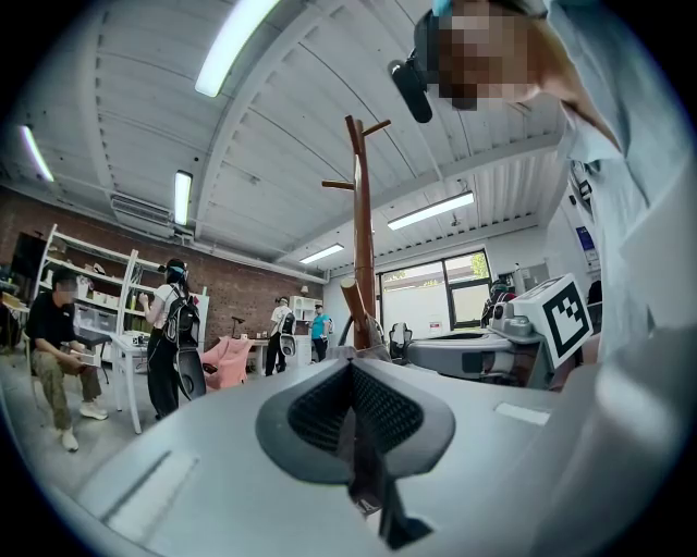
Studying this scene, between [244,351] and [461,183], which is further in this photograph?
[244,351]

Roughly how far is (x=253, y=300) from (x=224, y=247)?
4.828 feet

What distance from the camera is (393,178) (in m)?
1.899

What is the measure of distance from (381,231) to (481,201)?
184.4cm

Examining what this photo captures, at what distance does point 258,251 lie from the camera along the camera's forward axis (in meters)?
3.867

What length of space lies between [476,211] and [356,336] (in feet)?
10.739

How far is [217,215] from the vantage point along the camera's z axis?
2.416 m

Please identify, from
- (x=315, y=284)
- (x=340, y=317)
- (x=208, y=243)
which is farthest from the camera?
(x=315, y=284)

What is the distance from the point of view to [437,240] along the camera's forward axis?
3.318 metres

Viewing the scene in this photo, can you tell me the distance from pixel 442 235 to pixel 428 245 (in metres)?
0.388

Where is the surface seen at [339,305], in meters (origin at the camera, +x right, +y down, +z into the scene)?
(-0.262, 0.784, 4.676)

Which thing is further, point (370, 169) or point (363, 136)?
point (370, 169)

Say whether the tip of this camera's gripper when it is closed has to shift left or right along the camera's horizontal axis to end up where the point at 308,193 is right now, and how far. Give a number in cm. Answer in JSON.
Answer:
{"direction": "left", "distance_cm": 56.9}

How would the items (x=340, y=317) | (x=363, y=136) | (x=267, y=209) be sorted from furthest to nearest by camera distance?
(x=340, y=317) → (x=267, y=209) → (x=363, y=136)

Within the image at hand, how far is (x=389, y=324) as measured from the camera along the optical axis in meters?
4.214

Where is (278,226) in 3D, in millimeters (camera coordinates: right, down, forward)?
(-1337, -981, 2926)

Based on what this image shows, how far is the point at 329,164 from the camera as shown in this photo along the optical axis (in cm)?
171.0

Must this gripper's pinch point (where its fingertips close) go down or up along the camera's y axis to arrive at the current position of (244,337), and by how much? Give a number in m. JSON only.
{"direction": "down", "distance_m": 1.336}

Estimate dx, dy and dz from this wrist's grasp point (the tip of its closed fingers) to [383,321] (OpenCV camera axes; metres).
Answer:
(0.953, 1.127, 4.203)

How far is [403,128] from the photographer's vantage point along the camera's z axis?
4.104 feet

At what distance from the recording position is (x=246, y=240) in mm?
3315

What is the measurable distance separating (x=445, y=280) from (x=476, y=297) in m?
0.765

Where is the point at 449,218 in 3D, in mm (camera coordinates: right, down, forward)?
(1807, -1077, 2585)

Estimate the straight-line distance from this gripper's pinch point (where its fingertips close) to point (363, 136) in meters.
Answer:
0.522

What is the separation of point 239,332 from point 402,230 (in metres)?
4.193

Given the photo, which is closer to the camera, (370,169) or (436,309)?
(370,169)

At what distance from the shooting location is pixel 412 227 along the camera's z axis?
2977 millimetres
